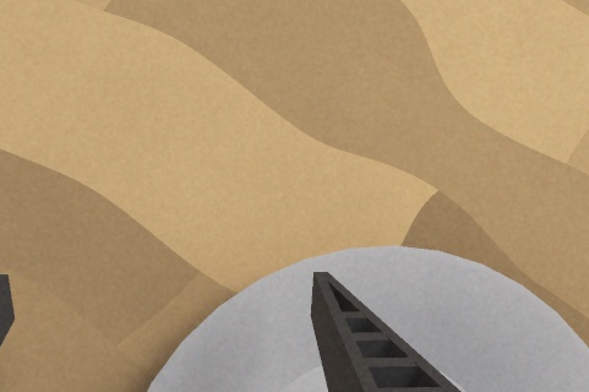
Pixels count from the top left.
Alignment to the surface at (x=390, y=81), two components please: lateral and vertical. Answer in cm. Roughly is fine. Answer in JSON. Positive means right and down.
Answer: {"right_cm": 7, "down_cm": -4}
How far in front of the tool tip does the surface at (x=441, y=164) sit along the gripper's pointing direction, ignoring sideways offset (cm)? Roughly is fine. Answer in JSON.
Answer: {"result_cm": 6}
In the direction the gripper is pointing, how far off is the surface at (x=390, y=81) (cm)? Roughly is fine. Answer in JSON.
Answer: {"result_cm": 7}
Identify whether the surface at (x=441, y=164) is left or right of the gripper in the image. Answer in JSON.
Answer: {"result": "right"}
